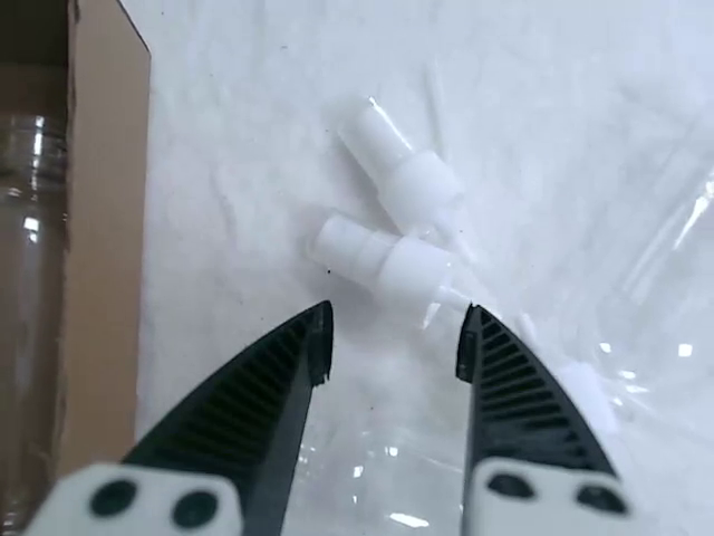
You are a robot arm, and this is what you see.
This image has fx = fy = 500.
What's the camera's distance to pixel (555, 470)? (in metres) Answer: roughly 0.08 metres
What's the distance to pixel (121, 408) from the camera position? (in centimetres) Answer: roughly 14 centimetres
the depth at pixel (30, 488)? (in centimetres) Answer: roughly 15 centimetres
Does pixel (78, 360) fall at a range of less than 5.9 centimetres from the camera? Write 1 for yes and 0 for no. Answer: 0
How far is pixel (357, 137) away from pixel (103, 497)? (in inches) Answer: roughly 5 inches
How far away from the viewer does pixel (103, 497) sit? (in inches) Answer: roughly 3 inches
